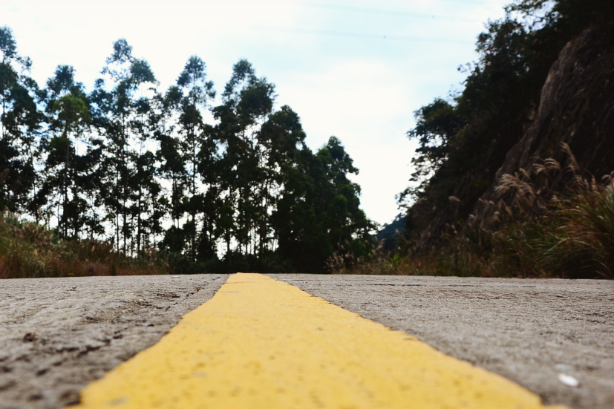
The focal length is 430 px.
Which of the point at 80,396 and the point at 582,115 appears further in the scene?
the point at 582,115

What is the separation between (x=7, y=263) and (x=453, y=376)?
839 cm

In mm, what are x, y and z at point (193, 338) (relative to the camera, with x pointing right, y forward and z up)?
(-340, 1280, -398)

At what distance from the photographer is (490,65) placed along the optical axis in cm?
1847

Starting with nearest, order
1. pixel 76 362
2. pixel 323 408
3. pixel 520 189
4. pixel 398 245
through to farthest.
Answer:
1. pixel 323 408
2. pixel 76 362
3. pixel 520 189
4. pixel 398 245

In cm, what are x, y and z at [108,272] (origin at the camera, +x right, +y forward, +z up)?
(-491, 1053, -167)

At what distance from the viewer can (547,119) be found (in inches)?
543

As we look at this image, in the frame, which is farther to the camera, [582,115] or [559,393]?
[582,115]

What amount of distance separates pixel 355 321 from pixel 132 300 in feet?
4.08

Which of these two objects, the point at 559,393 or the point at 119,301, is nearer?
the point at 559,393

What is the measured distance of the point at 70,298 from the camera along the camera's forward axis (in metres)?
2.42

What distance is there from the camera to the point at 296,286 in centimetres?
380

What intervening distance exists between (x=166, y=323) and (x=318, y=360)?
785mm

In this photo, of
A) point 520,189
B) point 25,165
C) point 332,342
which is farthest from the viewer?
point 25,165

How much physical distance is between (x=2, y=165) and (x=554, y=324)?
3802 centimetres

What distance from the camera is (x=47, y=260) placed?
8758mm

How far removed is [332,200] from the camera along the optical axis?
36332 millimetres

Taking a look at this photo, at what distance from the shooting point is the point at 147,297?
247 centimetres

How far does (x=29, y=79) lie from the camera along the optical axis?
3426 cm

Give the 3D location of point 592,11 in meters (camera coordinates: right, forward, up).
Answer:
(8.66, 13.64, 5.86)

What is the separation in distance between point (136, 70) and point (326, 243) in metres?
21.0

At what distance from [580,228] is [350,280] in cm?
353

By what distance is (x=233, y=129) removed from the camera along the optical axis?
32.5 meters
